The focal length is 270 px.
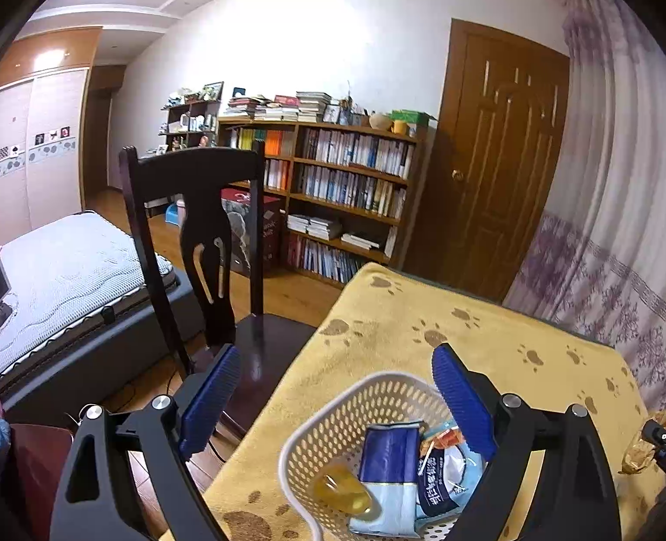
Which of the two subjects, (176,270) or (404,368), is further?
(176,270)

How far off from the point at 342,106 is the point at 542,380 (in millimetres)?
1728

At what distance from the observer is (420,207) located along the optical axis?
168.8 centimetres

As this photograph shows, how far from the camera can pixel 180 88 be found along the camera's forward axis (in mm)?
2212

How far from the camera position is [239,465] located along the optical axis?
0.177 metres

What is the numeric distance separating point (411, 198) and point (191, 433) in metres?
1.700

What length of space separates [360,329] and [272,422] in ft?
0.607

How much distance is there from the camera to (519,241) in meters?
1.449

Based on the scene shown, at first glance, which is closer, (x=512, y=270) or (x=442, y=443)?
(x=442, y=443)

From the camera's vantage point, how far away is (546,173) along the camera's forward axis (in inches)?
47.63

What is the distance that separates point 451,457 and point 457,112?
1786 millimetres

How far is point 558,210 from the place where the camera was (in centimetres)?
103.6

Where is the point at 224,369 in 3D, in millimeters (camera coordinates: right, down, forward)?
(-43, 40, 95)

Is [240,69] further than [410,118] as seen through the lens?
Yes

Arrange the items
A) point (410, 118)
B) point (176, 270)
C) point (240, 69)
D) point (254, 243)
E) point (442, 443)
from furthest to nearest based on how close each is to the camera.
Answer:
point (240, 69), point (410, 118), point (176, 270), point (254, 243), point (442, 443)

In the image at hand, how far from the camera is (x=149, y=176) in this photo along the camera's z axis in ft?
1.331

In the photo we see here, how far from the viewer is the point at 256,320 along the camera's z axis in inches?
32.58

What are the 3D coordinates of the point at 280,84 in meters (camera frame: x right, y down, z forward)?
(-0.427, -1.516, 1.754)

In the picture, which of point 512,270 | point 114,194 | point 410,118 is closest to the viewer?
point 410,118

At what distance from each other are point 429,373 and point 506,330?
238mm

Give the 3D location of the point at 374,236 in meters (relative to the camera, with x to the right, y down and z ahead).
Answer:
(0.290, -0.236, 1.824)

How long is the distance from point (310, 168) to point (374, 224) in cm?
58.9

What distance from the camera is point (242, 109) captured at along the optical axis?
170.1cm
